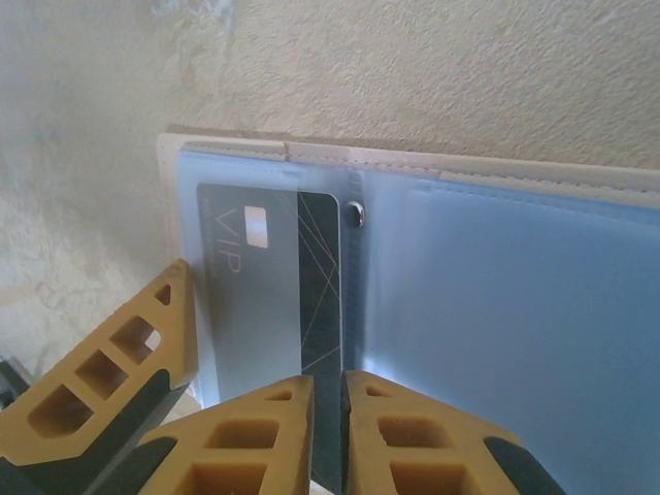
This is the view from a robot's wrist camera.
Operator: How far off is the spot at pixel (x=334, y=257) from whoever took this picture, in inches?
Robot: 3.6 inches
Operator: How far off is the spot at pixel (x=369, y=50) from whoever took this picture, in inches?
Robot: 3.5 inches
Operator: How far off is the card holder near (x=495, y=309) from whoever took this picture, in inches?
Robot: 3.3 inches
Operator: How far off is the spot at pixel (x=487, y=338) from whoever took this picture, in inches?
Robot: 3.5 inches
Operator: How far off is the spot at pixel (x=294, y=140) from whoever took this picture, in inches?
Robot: 4.3 inches
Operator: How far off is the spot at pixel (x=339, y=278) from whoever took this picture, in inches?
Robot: 3.7 inches
